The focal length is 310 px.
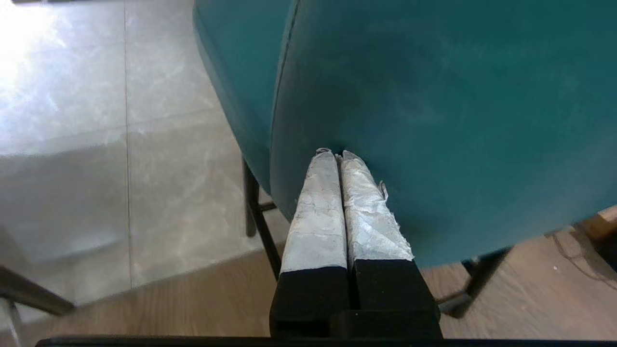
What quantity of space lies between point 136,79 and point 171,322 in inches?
37.50

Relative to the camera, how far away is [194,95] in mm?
1176

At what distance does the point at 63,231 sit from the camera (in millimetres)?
804

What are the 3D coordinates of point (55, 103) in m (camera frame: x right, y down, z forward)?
(-0.901, -0.264, 1.104)

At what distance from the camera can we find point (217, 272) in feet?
2.490

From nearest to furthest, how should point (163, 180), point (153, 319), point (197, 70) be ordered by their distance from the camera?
1. point (153, 319)
2. point (163, 180)
3. point (197, 70)

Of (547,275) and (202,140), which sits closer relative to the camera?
(547,275)

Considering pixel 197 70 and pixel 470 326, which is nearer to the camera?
pixel 470 326

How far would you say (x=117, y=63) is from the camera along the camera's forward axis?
1276 millimetres

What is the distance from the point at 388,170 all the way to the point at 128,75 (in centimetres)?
138.1

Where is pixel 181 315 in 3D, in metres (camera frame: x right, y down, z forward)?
(-0.283, 0.306, 0.694)

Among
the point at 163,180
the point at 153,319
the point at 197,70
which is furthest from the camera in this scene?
the point at 197,70

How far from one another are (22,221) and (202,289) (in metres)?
0.526

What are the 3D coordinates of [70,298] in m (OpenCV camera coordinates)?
(-0.540, 0.272, 0.703)

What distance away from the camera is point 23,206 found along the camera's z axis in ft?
2.759

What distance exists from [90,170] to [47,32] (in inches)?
36.98

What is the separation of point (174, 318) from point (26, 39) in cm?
145.4

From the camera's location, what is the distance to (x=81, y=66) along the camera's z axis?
124.7 centimetres

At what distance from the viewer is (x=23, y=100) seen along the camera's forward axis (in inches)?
43.51

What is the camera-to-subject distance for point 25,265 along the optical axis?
2.435ft

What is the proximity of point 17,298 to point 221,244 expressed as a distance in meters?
0.391

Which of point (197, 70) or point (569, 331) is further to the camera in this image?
point (197, 70)

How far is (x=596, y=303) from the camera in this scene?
0.756 m
